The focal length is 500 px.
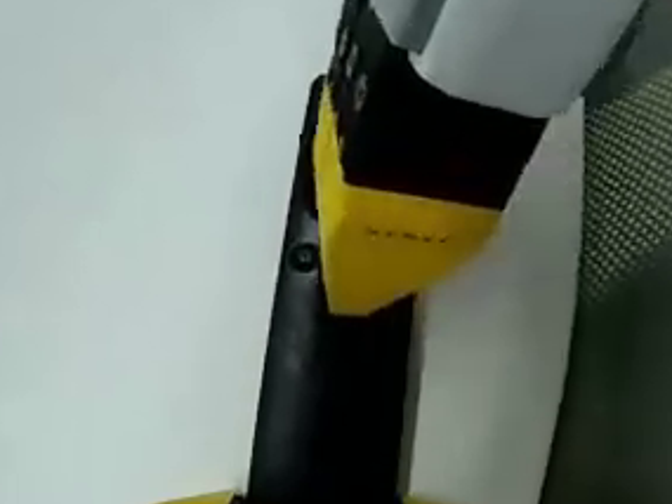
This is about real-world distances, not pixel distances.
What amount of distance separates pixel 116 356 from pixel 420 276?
9.8 cm

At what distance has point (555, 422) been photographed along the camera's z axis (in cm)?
13.6

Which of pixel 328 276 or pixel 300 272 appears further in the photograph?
pixel 300 272

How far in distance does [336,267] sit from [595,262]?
118 mm

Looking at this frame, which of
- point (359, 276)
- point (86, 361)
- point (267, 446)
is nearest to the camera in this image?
point (359, 276)

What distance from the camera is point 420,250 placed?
0.084 metres

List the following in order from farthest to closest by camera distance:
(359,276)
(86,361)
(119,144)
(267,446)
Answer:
1. (119,144)
2. (86,361)
3. (267,446)
4. (359,276)

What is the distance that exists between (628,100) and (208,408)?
0.192 meters

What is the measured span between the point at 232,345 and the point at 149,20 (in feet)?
0.477

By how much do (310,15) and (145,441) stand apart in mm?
170

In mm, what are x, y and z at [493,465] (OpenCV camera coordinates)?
(46, 62, 131)

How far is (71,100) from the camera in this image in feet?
0.566

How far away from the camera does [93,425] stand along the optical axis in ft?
0.427

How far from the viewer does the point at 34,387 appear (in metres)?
0.133

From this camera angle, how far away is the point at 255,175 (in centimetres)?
16.1

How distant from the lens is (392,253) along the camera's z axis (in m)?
0.085

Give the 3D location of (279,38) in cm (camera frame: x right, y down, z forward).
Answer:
(-2.2, -8.4, 18.4)

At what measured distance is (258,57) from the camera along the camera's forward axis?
180 millimetres

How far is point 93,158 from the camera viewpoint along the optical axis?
0.163 meters

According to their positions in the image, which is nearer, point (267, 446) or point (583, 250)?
point (267, 446)

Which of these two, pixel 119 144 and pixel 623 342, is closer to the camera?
pixel 623 342

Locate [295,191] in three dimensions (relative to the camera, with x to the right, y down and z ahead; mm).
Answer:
(-12, -18, 145)

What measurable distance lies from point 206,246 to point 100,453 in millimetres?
72
